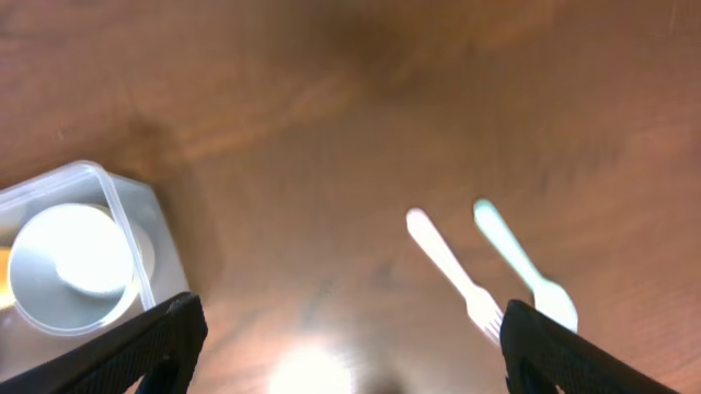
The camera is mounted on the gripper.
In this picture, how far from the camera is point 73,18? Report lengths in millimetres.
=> 426 millimetres.
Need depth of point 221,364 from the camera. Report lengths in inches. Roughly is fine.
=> Point 221,364 sits about 15 inches away.
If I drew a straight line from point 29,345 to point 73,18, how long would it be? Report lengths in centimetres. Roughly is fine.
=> Around 39 centimetres.
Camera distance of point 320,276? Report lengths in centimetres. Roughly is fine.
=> The camera is 39 centimetres from point 320,276.
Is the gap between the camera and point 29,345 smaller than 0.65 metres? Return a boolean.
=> true
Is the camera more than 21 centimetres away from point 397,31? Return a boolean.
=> true
